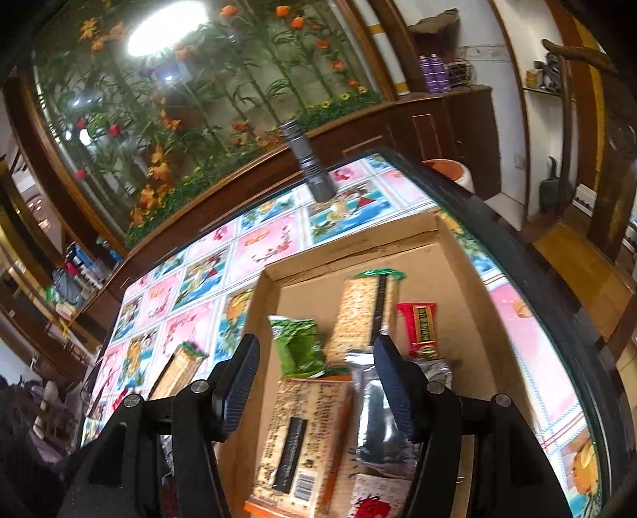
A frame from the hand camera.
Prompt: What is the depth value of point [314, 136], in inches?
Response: 42in.

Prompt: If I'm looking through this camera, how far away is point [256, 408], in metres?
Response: 0.19m.

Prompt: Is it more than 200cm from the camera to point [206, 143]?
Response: No.

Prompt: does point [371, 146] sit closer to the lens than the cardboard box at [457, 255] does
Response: No.

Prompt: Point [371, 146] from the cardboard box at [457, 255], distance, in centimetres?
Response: 115cm.

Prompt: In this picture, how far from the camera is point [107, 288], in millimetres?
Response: 1137mm.

